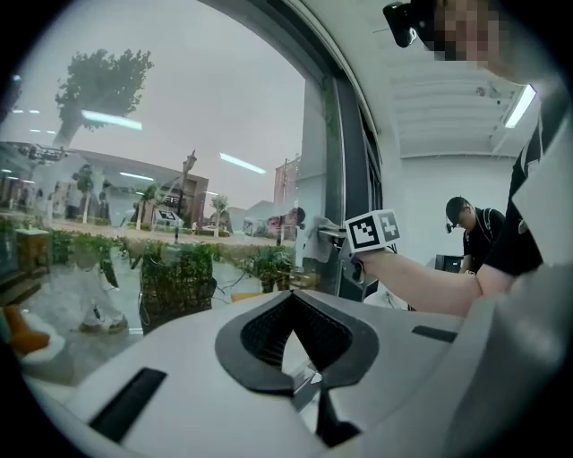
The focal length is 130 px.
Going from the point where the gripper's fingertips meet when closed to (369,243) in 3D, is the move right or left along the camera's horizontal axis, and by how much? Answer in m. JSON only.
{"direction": "right", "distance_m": 0.138}

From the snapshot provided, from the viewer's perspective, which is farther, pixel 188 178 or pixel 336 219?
pixel 336 219

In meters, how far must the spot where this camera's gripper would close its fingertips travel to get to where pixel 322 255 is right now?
0.277

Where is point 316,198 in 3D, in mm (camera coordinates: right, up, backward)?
(149, 148, -714)

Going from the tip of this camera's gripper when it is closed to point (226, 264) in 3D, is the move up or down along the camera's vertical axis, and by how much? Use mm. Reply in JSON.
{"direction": "down", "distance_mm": 81}

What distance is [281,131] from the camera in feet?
1.950

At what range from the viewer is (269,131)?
55.1 centimetres

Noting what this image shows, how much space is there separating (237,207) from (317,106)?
906 millimetres

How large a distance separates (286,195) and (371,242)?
1.497 feet

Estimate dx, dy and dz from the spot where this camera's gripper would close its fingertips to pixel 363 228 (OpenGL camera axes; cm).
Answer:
(12.9, 4.8, -12.2)

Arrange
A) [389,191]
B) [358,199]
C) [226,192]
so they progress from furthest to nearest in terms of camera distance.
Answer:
[389,191]
[358,199]
[226,192]

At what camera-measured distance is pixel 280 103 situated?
1.881ft

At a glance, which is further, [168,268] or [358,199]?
[358,199]

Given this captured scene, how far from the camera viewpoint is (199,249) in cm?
37.7

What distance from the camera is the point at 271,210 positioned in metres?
0.564

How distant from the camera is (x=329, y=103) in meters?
0.751

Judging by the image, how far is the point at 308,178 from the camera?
697mm

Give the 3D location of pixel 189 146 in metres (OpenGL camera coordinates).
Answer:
(-0.318, 0.254, -0.337)

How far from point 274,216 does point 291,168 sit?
0.848 feet

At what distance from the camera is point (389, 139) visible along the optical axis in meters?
1.244

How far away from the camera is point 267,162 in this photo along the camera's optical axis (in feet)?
1.808

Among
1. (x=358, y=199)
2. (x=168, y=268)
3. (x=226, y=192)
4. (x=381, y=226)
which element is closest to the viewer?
(x=381, y=226)

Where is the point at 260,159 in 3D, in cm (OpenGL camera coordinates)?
(-12.2, 27.8, -52.9)

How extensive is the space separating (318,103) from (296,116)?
32.0 cm

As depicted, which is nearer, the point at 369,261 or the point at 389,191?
the point at 369,261

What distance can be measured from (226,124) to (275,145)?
0.234 meters

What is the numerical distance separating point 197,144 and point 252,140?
22.2 centimetres
